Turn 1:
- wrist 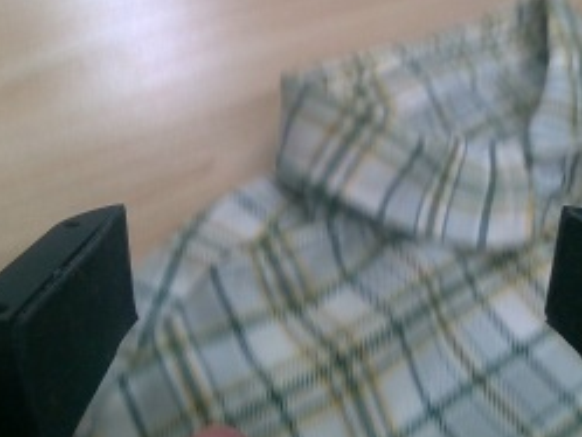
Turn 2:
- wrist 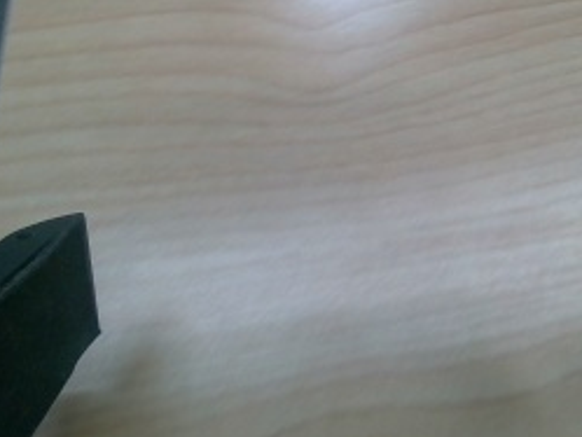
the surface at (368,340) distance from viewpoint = 11.2 cm
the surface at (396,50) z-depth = 15.1 cm
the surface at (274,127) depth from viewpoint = 13.7 cm
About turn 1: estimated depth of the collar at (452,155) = 14.8 cm
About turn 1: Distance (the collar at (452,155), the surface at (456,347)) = 5.4 cm
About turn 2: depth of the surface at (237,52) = 14.9 cm
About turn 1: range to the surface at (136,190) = 15.2 cm
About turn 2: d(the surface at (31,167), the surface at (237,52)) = 6.5 cm
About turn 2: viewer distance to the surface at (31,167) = 13.0 cm
